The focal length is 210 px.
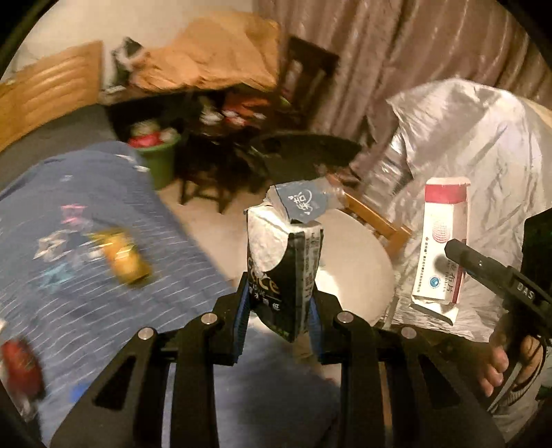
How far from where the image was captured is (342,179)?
1.163 meters

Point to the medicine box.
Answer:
[443, 244]

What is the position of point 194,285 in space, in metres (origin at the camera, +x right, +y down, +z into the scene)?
(-0.098, 0.068, 0.230)

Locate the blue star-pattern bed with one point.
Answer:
[69,275]

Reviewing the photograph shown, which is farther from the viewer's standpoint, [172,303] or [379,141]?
[379,141]

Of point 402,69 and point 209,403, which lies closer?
point 209,403

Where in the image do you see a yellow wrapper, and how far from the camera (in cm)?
(126, 261), 19.8 cm

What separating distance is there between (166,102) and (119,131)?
31.4 centimetres

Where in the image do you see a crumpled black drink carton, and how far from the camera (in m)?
(284, 265), 0.089 m

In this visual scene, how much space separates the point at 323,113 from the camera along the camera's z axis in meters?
1.104

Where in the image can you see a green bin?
(159, 161)

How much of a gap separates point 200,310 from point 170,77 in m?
1.341

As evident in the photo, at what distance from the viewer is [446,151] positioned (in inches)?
14.84

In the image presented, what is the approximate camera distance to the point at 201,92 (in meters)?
1.009

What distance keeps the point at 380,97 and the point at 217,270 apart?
1190mm

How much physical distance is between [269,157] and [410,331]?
3.353 ft

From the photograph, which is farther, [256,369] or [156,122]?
[156,122]

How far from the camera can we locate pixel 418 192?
45.3 centimetres

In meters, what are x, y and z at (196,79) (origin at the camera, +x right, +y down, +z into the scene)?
(-0.470, -0.858, 0.941)

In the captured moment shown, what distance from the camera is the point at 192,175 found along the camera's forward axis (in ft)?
3.631

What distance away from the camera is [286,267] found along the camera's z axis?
0.089m

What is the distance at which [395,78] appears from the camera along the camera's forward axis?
2.675 ft

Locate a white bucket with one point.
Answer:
(358, 265)
